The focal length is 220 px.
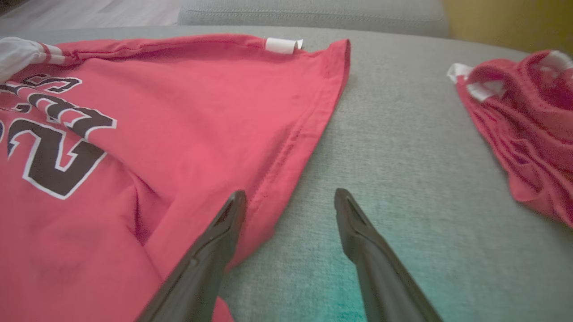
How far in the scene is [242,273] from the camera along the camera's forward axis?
10.7cm

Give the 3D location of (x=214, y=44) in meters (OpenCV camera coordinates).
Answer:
(-0.066, -0.122, 0.198)

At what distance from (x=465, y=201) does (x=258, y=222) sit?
0.122 m

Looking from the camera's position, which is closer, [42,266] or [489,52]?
[42,266]

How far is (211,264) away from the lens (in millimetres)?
70

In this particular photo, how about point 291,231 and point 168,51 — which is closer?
point 291,231

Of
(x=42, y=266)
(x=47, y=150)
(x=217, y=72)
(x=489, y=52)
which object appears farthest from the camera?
(x=489, y=52)

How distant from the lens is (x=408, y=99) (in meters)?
0.178

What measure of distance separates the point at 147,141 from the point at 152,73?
0.235 feet

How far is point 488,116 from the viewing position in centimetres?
16.3

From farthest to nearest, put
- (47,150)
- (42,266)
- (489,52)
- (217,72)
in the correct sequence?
1. (489,52)
2. (217,72)
3. (47,150)
4. (42,266)

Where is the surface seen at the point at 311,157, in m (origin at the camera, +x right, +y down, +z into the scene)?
(0.016, -0.014, 0.142)

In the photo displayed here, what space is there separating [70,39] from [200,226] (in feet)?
1.093

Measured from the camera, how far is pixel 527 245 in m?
0.116

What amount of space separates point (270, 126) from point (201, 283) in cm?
10.1

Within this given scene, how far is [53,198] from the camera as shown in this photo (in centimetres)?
12.1

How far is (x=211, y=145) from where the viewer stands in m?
0.138

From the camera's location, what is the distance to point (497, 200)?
13.0 centimetres

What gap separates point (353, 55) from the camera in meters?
0.217

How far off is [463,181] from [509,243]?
41mm

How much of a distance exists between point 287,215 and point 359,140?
7.4cm

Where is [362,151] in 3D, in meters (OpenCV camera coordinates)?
(0.050, -0.018, 0.145)
